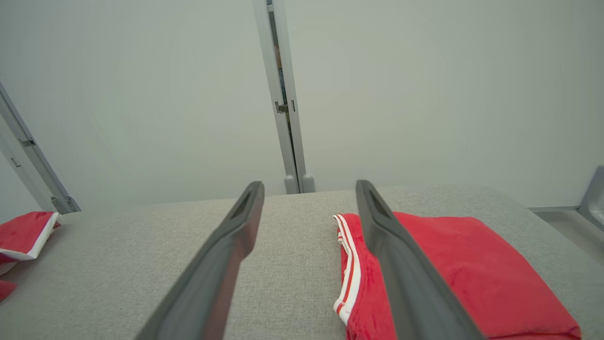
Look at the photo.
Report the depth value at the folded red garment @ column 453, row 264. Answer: roughly 25.3 centimetres
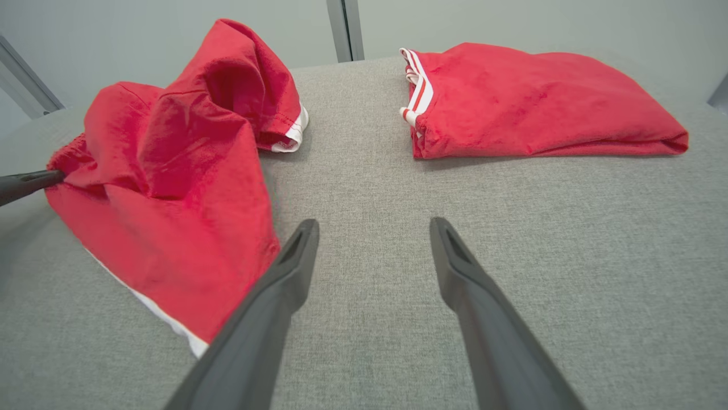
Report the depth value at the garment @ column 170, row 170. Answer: roughly 21.7 centimetres
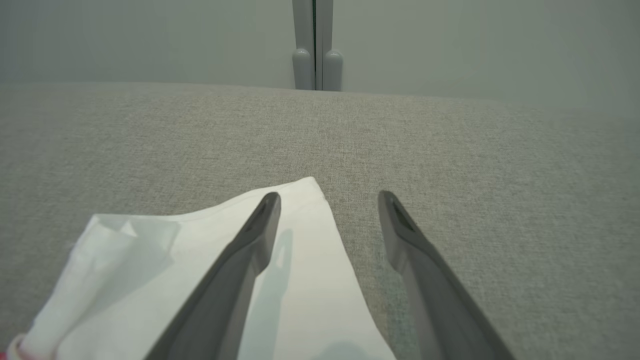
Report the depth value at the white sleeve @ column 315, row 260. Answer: roughly 12.4 centimetres
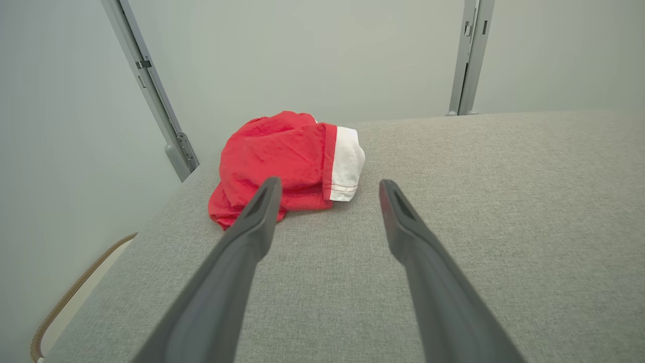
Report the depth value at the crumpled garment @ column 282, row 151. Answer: roughly 28.5 centimetres
